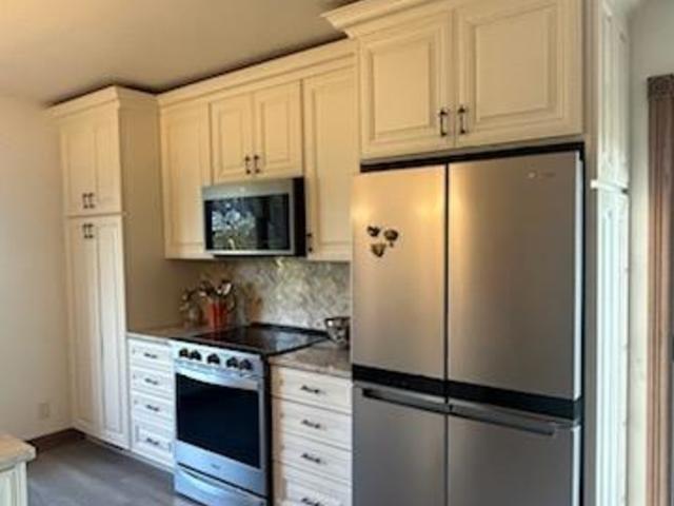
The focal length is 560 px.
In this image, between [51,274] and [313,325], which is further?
[51,274]

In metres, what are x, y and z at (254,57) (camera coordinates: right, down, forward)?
(-0.48, -1.14, 3.26)

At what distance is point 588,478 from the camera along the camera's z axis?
6.39ft

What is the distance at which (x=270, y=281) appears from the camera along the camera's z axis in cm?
376

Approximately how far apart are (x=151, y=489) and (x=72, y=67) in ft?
8.49

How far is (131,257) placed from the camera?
3750 millimetres

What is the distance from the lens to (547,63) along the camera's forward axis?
6.42 ft

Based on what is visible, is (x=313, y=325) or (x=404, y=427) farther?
(x=313, y=325)

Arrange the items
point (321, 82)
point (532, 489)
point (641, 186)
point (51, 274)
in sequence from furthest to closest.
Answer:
point (51, 274) → point (321, 82) → point (641, 186) → point (532, 489)

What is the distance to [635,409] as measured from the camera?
8.08 feet

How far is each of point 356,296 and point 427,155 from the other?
2.19 ft

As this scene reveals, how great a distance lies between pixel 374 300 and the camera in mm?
2361

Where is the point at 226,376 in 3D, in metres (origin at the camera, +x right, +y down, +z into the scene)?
(-0.60, 0.67, 3.05)

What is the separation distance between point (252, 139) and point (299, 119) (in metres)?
0.40

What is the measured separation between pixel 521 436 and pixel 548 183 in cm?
89

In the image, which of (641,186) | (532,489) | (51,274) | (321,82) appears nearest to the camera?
(532,489)

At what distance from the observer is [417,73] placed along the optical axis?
2.27m

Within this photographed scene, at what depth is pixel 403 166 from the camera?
2338 mm

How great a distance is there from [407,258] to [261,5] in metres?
1.34

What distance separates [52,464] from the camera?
12.6 feet

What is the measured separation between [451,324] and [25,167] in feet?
11.2

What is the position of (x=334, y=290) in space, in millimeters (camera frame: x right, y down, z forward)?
(-16, 229, 3436)

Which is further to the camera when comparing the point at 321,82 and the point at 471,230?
the point at 321,82
